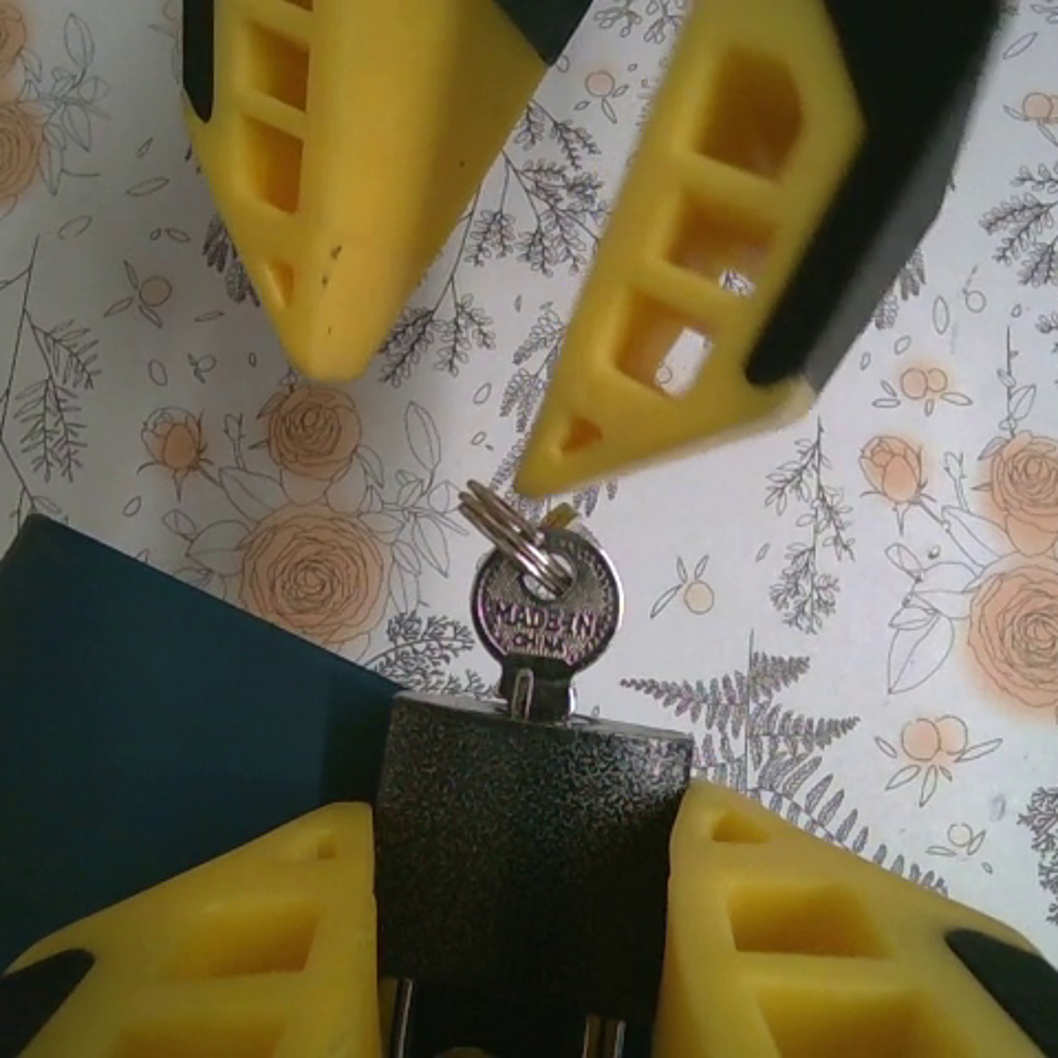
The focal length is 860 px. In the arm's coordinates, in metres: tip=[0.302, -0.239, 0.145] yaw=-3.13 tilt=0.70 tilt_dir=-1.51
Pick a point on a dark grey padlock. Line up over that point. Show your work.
Dark grey padlock: pixel (523, 832)
Spot straight below the gripper: (515, 844)
Offset right in the image ≈ 0.002 m
Offset up in the image ≈ 0.002 m
Image right, in the arm's axes = (cos(yaw), sin(yaw)) = (cos(-3.13), sin(-3.13)) = (-1.000, -0.012)
Image up, in the arm's axes = (-sin(yaw), cos(yaw)) = (0.012, -1.000)
Move = offset right × image right + offset up × image up = 0.002 × (-1.000, -0.012) + 0.002 × (0.012, -1.000) = (-0.002, -0.002) m
Target = tip + move = (0.302, -0.239) + (-0.002, -0.002) = (0.300, -0.241) m
Distance to move = √((-0.002)² + (-0.002)²) = 0.003 m
Already lined up (within 0.02 m)? 0.003 < 0.02, so yes
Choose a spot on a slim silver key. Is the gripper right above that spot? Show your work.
Slim silver key: pixel (547, 638)
Spot straight below the gripper: (515, 844)
Offset right in the image ≈ 0.004 m
Offset up in the image ≈ 0.022 m
Image right, in the arm's axes = (cos(yaw), sin(yaw)) = (cos(-3.13), sin(-3.13)) = (-1.000, -0.012)
Image up, in the arm's axes = (-sin(yaw), cos(yaw)) = (0.012, -1.000)
Move = offset right × image right + offset up × image up = 0.004 × (-1.000, -0.012) + 0.022 × (0.012, -1.000) = (-0.004, -0.022) m
Target = tip + move = (0.302, -0.239) + (-0.004, -0.022) = (0.298, -0.261) m
Distance to move = √((-0.004)² + (-0.022)²) = 0.022 m
Lined up (within 0.02 m)? 0.022 ≥ 0.02, so no
